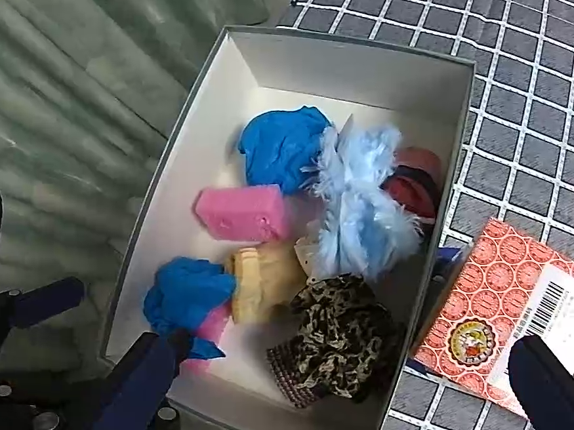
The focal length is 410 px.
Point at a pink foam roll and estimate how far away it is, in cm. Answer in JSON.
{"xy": [243, 214], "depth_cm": 30.1}
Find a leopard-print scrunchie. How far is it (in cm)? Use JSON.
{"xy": [342, 330], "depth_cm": 24.7}
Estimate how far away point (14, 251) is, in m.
0.633
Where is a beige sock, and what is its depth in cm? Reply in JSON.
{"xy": [263, 277], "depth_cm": 29.4}
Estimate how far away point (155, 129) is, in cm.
87.2
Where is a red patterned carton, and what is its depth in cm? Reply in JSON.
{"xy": [525, 316], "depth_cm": 16.4}
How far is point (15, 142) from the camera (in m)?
0.579
